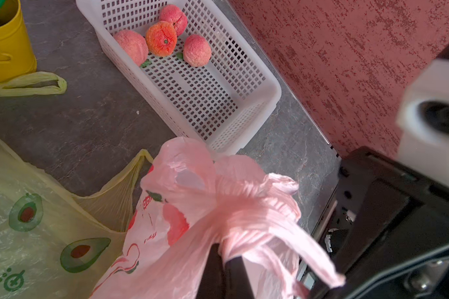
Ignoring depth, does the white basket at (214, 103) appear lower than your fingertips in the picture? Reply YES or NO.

NO

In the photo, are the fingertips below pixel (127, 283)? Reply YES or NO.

NO

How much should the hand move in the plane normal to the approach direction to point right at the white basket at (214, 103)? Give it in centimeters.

Left by 2.2 cm, down by 9.7 cm

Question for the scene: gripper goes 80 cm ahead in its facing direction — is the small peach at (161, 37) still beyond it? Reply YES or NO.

NO

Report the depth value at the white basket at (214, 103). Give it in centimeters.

51.8 cm

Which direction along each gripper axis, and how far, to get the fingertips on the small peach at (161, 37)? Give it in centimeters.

Left by 12.5 cm, up by 4.0 cm, forward by 41.2 cm

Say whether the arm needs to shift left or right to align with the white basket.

Left

